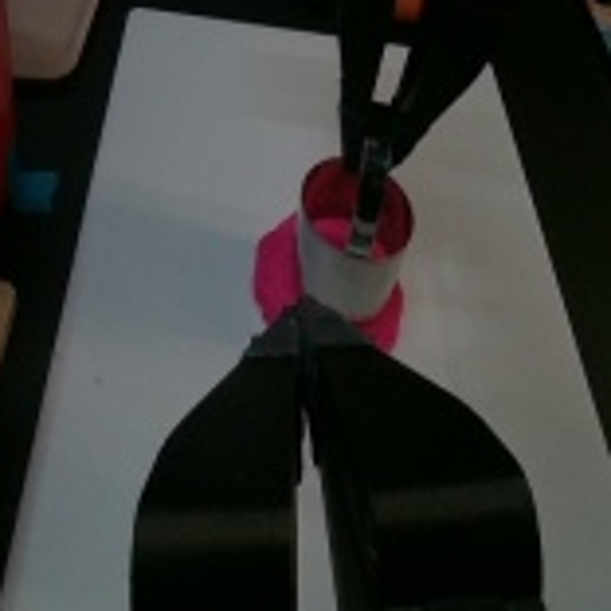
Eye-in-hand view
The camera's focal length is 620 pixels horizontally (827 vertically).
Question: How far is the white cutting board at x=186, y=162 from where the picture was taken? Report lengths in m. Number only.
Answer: 0.352

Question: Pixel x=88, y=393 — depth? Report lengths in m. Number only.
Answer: 0.275

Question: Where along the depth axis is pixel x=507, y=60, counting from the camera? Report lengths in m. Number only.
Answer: 0.454

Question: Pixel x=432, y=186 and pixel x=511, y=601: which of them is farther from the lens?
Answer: pixel x=432, y=186

